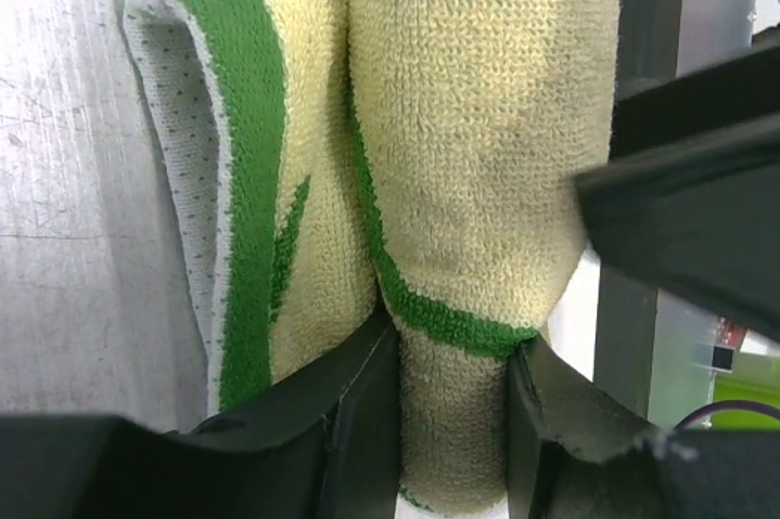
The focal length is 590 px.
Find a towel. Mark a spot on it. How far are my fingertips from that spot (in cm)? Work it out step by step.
Where the fingertips would meet: pixel (453, 318), depth ≈ 14.9 cm
Towel: pixel (240, 57), depth ≈ 8.5 cm
Ahead = object depth - fingertip depth = 8.5 - 14.9 = -6.4 cm
Right of the fingertips ≈ -2.9 cm
Down from the fingertips ≈ -4.5 cm
Distance = √(ahead² + right² + down²) = √((-6.4)² + (-2.9)² + (-4.5)²) = 8.3 cm
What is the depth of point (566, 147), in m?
0.107
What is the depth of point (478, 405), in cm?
12.2
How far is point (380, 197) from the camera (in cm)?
11.4
